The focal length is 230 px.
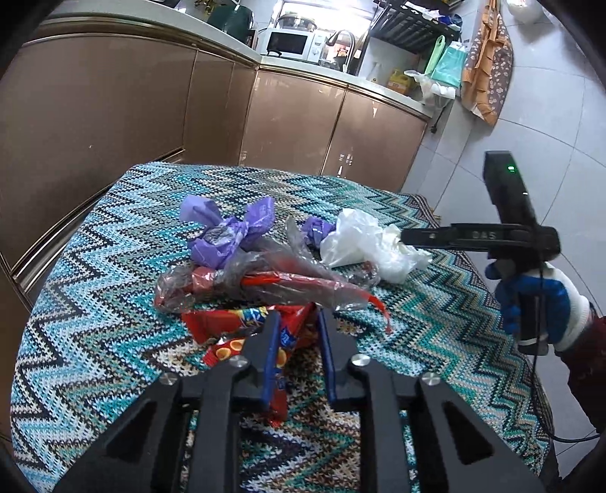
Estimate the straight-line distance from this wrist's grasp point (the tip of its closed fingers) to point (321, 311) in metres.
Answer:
0.02

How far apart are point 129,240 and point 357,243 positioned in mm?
235

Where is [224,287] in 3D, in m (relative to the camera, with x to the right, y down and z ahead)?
(-0.054, 0.023, 0.161)

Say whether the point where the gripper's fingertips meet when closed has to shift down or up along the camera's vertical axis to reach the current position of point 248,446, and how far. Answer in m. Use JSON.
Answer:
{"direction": "down", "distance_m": 0.073}

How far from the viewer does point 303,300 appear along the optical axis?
0.17 m

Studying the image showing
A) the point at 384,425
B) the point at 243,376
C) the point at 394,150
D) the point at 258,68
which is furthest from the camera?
the point at 394,150

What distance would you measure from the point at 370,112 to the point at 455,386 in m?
1.16

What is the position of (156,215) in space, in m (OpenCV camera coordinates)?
(-0.165, -0.045, 0.230)

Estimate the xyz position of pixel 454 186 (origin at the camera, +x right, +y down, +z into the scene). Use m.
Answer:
(0.734, -0.326, 0.889)

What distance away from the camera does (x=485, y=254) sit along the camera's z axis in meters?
0.64

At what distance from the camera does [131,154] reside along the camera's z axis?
36.2 centimetres

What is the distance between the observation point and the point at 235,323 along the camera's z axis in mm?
132

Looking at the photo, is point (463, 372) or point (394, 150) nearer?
point (463, 372)

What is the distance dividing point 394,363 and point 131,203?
1.097 ft

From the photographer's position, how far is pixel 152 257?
7.21 inches

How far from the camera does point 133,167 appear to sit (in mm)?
300

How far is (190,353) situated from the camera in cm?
13.1

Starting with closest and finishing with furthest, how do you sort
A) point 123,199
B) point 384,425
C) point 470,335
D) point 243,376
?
point 384,425
point 243,376
point 470,335
point 123,199

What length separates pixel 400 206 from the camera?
44.2 centimetres

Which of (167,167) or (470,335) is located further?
(167,167)

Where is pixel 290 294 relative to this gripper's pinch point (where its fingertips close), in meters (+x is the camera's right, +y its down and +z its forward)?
(-0.006, -0.007, 0.035)

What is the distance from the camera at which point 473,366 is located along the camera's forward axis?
0.558 feet

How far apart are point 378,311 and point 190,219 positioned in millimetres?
182

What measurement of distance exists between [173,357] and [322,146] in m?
1.16

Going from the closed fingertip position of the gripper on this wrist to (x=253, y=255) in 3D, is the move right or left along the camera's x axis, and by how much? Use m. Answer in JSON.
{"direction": "left", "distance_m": 0.034}

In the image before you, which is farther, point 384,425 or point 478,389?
point 478,389

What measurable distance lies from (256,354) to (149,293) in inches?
4.85
